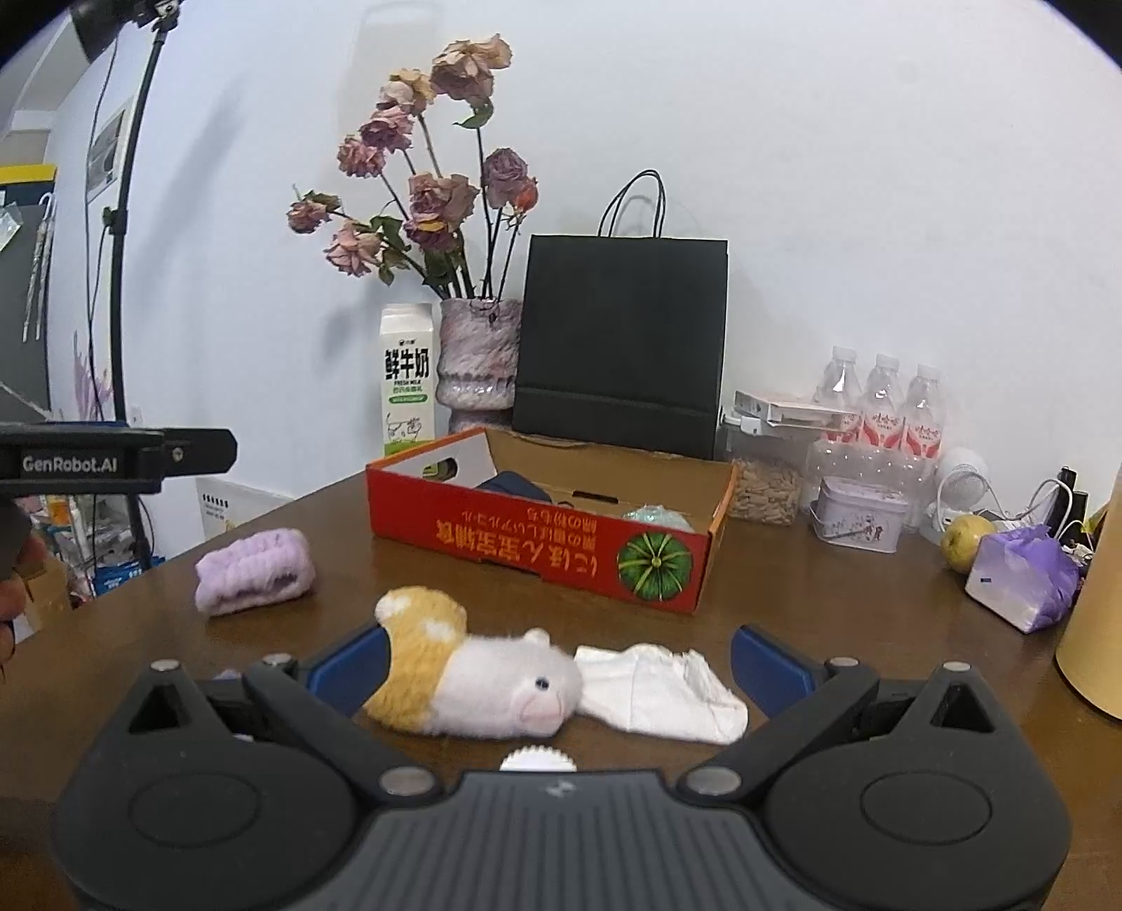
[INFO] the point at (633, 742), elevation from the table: 0.0 cm
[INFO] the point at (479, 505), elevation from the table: 5.8 cm
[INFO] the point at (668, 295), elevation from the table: 25.3 cm
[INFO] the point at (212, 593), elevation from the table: 2.6 cm
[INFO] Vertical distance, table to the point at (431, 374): 13.8 cm
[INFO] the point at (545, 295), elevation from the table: 24.5 cm
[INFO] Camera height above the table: 21.1 cm
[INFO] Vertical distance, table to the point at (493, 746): 0.0 cm
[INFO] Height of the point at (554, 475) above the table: 2.2 cm
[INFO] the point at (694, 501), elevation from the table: 2.1 cm
